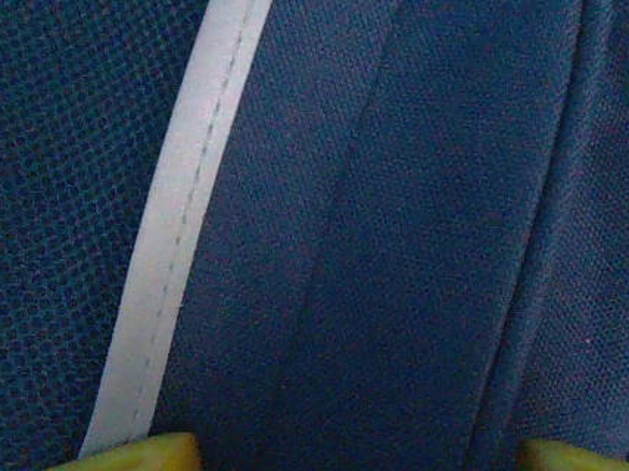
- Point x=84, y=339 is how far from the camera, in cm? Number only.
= 9.1
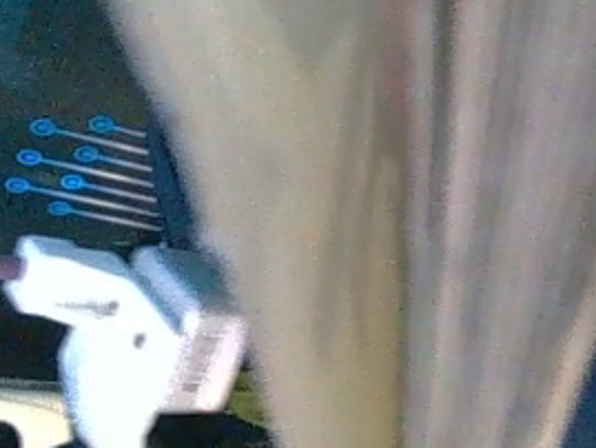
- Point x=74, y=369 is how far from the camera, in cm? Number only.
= 29.8
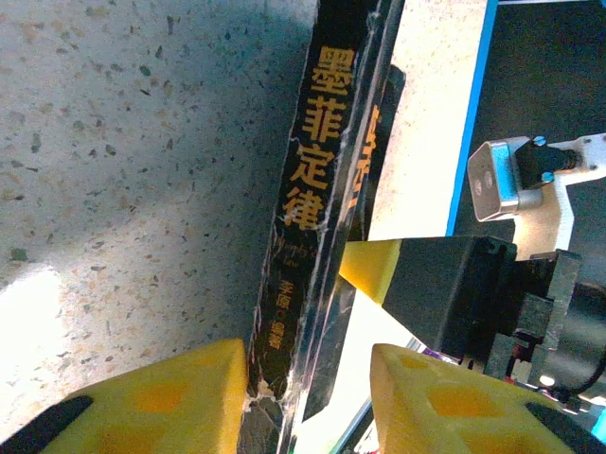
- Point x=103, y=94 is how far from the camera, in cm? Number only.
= 9.6
